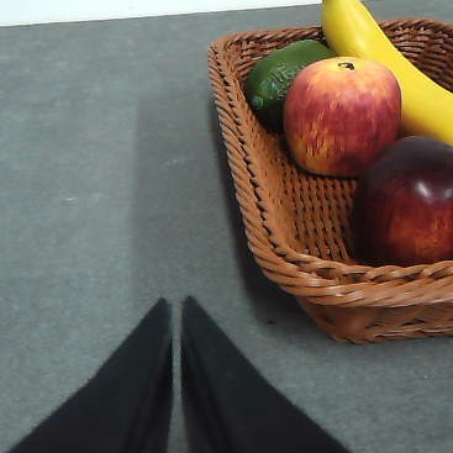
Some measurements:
Horizontally, relative to the red-yellow apple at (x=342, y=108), is the yellow banana left or right in the picture? right
The red-yellow apple doesn't move. Which way, right or left, does the green fruit at (x=268, y=83) need to travel in the image to reach it? right
Based on the photo, is the red-yellow apple narrow enough to grip with fingers that open to 0.04 m? No
